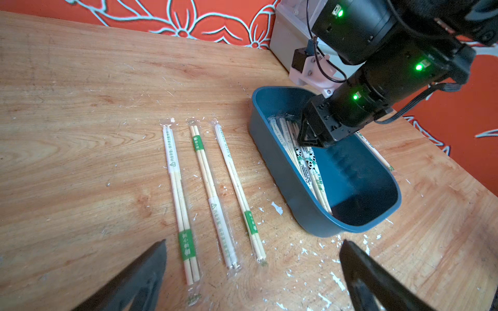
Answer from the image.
The along-axis distance from the fingertips to the blue storage box at pixel (362, 188) works out to 173 millimetres.
The arm's lateral step to align the jaws with the blue storage box at pixel (362, 188) is 188 millimetres right.
